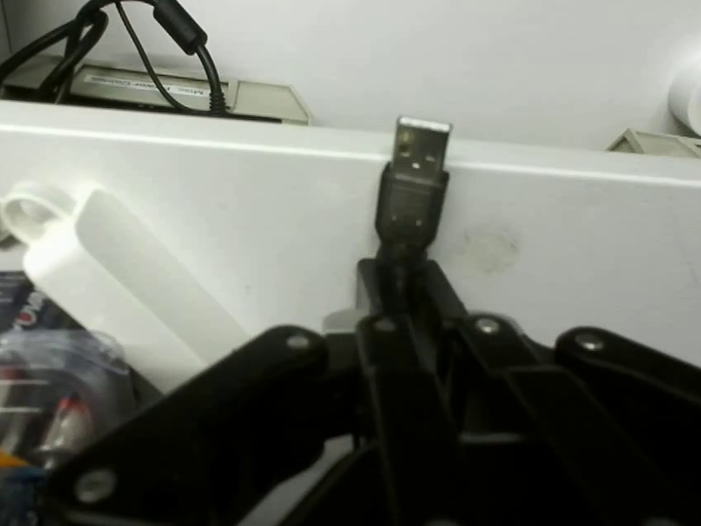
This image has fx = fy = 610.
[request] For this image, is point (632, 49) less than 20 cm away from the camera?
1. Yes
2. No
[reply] 2.
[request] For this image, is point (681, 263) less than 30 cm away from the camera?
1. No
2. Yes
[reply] 2.
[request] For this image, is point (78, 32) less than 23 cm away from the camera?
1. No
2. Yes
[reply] 1.
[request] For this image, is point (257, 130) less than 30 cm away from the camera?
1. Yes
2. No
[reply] 1.
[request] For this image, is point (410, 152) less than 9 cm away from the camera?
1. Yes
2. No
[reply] 2.
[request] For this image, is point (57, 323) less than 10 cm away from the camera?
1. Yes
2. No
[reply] 2.
